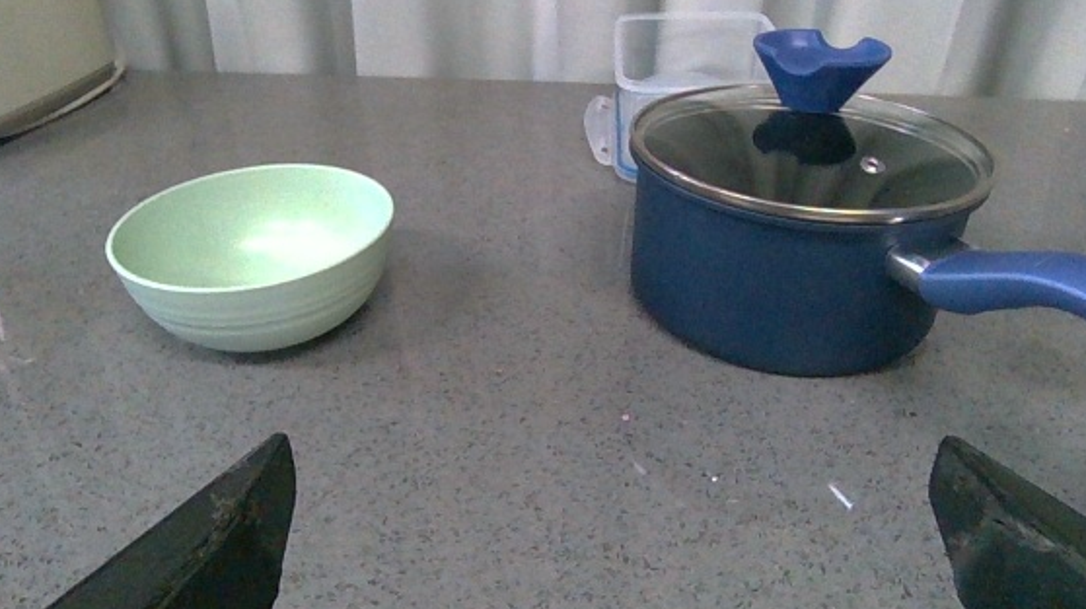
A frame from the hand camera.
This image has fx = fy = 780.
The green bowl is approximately 125 millimetres in width.
